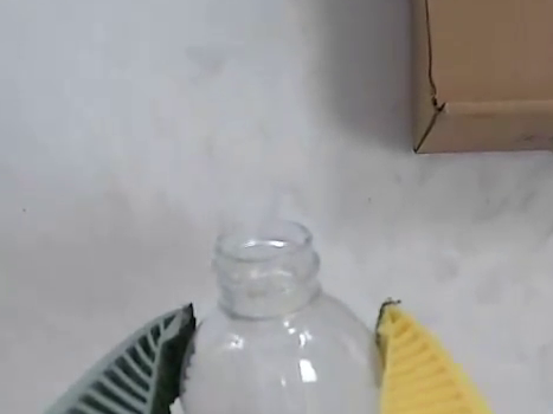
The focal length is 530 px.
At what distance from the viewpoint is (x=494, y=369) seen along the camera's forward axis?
202 millimetres

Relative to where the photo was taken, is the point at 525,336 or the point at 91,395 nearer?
the point at 91,395

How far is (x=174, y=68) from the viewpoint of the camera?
23.1 centimetres

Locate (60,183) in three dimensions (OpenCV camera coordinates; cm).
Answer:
(-9.4, -1.0, 23.0)

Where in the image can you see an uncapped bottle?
(269, 361)

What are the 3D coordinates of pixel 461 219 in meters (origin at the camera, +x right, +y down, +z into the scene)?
(0.071, 0.005, 0.210)

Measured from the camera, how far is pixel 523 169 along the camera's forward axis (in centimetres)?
21.0

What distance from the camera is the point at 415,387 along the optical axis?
99 millimetres

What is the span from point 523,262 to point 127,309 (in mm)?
157

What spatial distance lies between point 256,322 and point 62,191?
0.146 m

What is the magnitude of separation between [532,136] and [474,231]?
4.0 cm

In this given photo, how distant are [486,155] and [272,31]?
9.9 cm

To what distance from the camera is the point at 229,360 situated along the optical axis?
11.6 cm

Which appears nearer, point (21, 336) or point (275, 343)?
point (275, 343)

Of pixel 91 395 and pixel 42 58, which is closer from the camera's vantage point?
pixel 91 395

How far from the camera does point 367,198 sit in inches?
8.46

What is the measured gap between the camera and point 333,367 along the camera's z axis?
116 mm

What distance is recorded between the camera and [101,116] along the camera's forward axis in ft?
0.759
